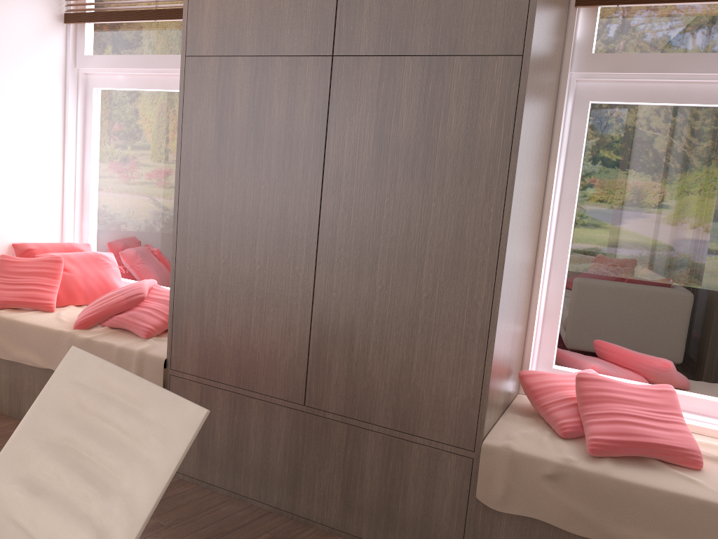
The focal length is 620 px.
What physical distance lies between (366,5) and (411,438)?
1536mm

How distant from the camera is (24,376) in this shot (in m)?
3.14

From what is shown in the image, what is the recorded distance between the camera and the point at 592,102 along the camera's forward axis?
2539 mm

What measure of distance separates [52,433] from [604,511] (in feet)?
5.60

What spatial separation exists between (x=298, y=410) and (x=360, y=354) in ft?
1.22

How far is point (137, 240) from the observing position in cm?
369

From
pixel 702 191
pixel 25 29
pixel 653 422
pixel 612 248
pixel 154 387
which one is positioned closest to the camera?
pixel 154 387

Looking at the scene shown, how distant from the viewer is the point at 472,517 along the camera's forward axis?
216 cm

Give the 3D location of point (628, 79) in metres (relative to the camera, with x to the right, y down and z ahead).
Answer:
(1.05, -0.74, 2.43)

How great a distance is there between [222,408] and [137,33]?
2191 mm

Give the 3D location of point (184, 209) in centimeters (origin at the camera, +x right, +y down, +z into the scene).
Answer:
(-73, -25, 260)

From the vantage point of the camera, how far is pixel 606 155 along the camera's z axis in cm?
254

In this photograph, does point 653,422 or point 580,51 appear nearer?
point 653,422

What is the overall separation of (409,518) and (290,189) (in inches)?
51.0

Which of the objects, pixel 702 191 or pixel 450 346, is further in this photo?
pixel 702 191

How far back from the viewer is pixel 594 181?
2.57 meters

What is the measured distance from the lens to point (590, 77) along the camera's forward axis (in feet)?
8.14

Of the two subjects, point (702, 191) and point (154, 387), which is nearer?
point (154, 387)

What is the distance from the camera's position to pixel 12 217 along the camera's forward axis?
3.49 m

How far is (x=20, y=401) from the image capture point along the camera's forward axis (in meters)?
3.17

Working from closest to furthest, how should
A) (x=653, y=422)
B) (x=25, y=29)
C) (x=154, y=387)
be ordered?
(x=154, y=387) → (x=653, y=422) → (x=25, y=29)

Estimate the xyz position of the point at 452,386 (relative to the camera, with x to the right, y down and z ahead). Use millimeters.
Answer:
(324, 404, 2152)

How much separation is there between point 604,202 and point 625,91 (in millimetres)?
442
